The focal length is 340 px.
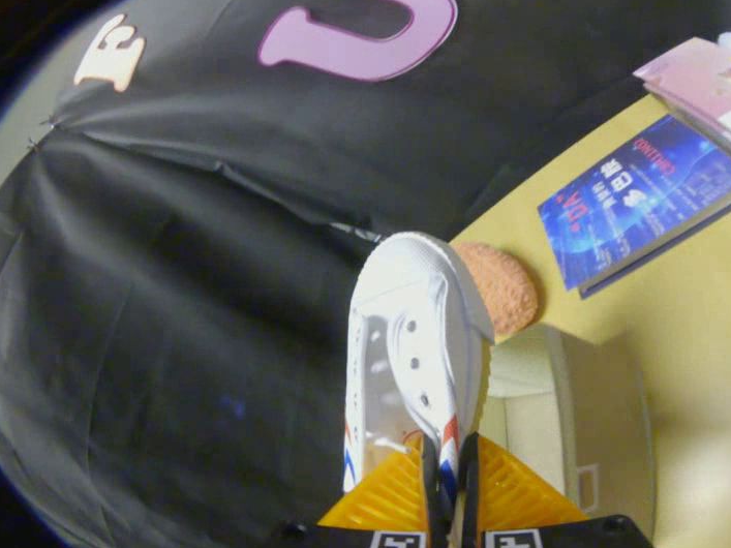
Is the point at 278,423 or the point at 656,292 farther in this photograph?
the point at 278,423

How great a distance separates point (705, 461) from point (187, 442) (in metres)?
0.74

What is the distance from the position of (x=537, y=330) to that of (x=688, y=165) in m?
0.30

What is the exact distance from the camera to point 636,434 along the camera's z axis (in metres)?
0.19

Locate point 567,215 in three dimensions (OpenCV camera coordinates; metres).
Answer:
(0.259, -0.097, 0.387)

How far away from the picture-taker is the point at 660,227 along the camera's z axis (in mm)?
248

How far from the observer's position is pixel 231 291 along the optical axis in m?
0.65

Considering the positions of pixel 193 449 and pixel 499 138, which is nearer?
pixel 193 449

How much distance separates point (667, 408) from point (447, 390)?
10.76 inches

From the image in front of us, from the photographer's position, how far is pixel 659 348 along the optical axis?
0.23m

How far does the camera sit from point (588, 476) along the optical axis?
0.14 meters

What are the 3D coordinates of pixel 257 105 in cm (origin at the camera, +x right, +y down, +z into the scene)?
(-24.6, -39.4, 59.6)

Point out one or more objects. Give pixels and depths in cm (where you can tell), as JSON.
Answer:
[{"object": "open storage box", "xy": [600, 411], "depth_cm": 18.3}, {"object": "white shoe", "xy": [416, 338]}]

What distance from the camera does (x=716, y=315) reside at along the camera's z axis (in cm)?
18.5

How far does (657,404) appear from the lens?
0.685 feet

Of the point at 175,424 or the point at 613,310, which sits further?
the point at 175,424

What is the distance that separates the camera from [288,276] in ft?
2.32

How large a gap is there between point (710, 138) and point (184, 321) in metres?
0.88
